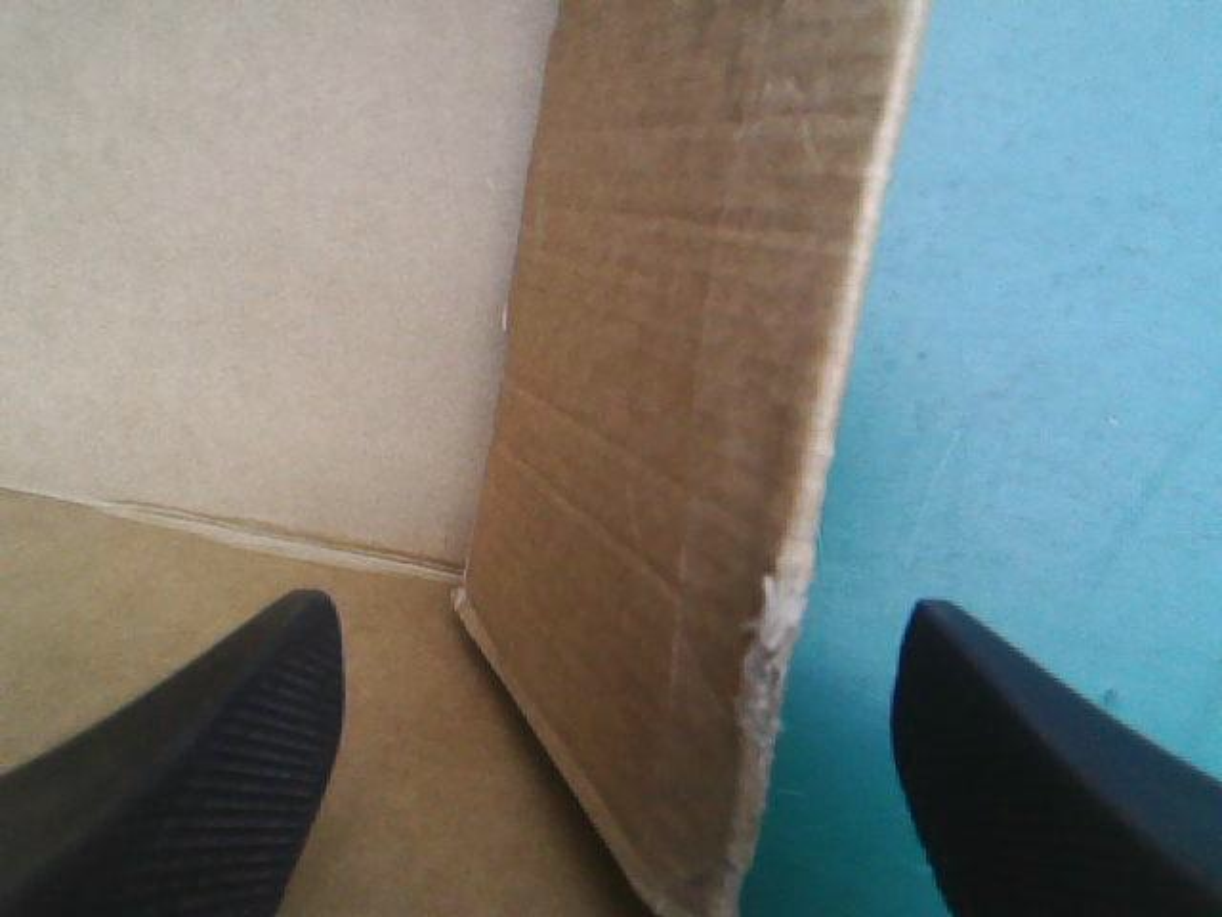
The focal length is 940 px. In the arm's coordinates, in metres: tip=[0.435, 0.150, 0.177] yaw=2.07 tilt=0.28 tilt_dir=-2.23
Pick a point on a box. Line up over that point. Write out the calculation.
Box: pixel (260, 199)
Going straight down, the gripper lands at: (661, 514)
Gap right in the picture ≈ -0.092 m
Gap up in the picture ≈ 0.068 m
Picture right, in the arm's axes = (cos(yaw), sin(yaw)) = (cos(2.07), sin(2.07)) = (-0.479, 0.878)
Picture up, in the arm's axes = (-sin(yaw), cos(yaw)) = (-0.878, -0.479)
Move = gap right × picture right + gap up × picture up = -0.092 × (-0.479, 0.878) + 0.068 × (-0.878, -0.479) = (-0.016, -0.113) m
Target = tip + move = (0.435, 0.150) + (-0.016, -0.113) = (0.419, 0.037) m
Distance to move = √((-0.016)² + (-0.113)²) = 0.114 m
Lined up before the move (within 0.02 m)? 0.114 ≥ 0.02, so no
